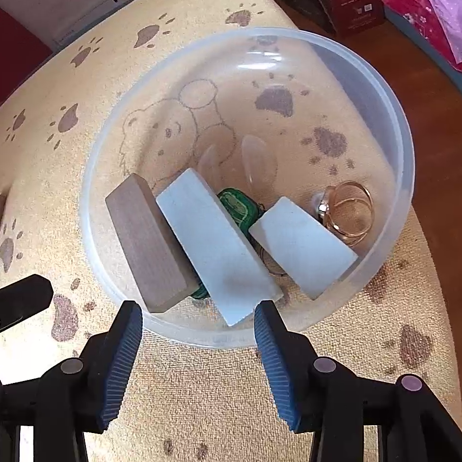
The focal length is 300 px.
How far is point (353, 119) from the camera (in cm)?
17.6
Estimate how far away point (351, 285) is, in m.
0.123
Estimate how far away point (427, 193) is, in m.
0.709
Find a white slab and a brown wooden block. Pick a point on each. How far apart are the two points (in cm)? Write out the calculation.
White slab: at (235, 277), depth ~ 14.6 cm
Brown wooden block: at (164, 274), depth ~ 16.6 cm
Difference across the image ~ 3.7 cm
Depth difference = 16.6 - 14.6 = 2.0 cm
Distance = sqrt(difference across the image**2 + depth difference**2) = sqrt(3.7**2 + 2.0**2) = 4.2 cm
